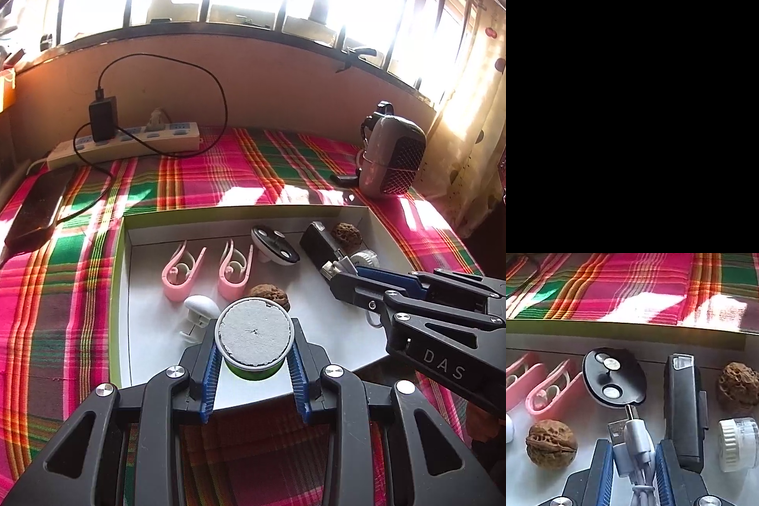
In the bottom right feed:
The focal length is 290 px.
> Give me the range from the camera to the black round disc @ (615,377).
0.175 metres or so.
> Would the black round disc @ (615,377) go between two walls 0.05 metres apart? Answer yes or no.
Yes.
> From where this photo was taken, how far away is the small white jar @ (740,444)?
Roughly 0.125 metres from the viewpoint.
